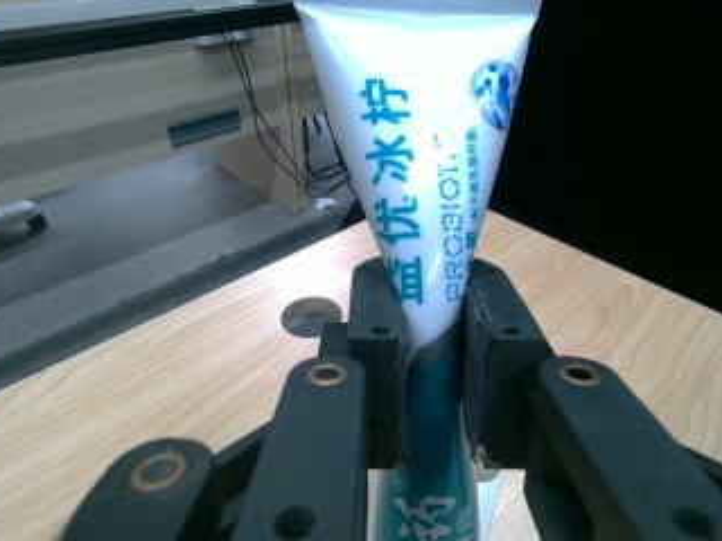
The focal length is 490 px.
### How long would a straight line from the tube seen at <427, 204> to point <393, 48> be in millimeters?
Approximately 25 mm.

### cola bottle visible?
no

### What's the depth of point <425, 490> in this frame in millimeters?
Somewhere near 93 mm.

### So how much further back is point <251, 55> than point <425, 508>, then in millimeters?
1293 mm behind.

